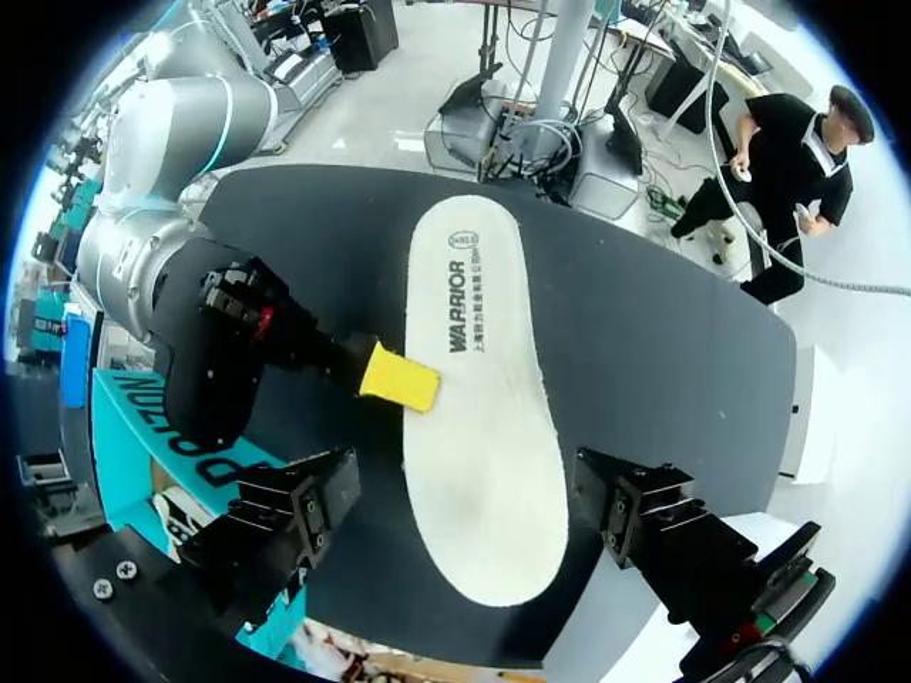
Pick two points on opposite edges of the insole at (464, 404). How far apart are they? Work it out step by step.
Physical span ≈ 7.3 cm
Endpoints: (404, 416), (542, 390)
Span in the image = sqrt((542 - 404)^2 + (416 - 390)^2) = 140 px
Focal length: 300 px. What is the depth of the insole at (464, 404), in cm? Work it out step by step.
Distance from the camera = focal length * physical span / span in the image = 300 * 7.3 / 140 = 15.6 cm
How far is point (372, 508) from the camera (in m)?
0.306
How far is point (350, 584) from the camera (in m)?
0.293
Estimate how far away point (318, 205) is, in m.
0.346
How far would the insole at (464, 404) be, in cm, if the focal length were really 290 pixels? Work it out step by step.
Distance from the camera = focal length * physical span / span in the image = 290 * 7.3 / 140 = 15.1 cm
